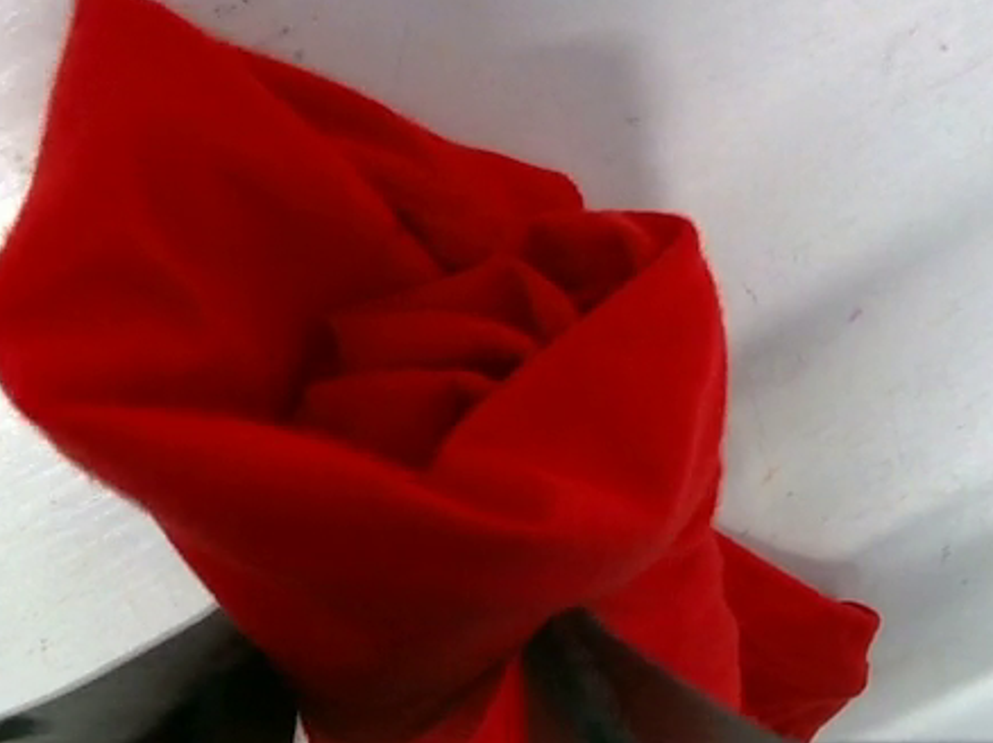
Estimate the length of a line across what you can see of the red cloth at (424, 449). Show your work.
Actual size ≈ 8.4 cm
Edge pixels: (309, 731), (539, 170)
Apparent size = sqrt((539 - 309)^2 + (731 - 170)^2) = 606 px
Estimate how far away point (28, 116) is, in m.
0.109
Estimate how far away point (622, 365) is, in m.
0.103
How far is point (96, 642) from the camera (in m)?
0.179
